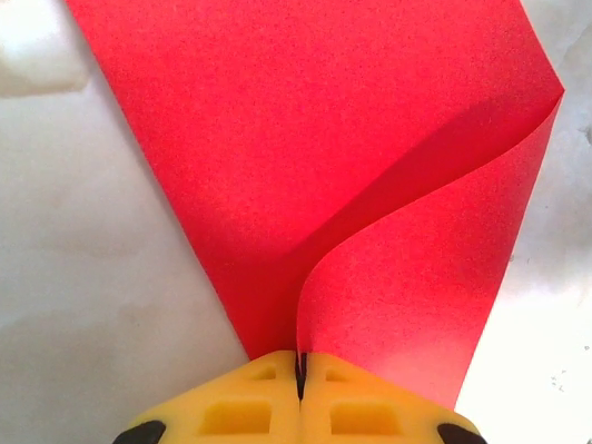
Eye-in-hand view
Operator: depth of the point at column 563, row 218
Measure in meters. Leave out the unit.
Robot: 0.128
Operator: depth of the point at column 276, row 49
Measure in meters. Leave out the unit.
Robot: 0.081
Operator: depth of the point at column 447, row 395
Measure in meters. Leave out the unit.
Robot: 0.117
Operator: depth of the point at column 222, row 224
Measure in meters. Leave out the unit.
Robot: 0.082
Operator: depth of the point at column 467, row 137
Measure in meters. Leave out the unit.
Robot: 0.105
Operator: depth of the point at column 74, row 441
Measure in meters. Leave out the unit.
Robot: 0.078
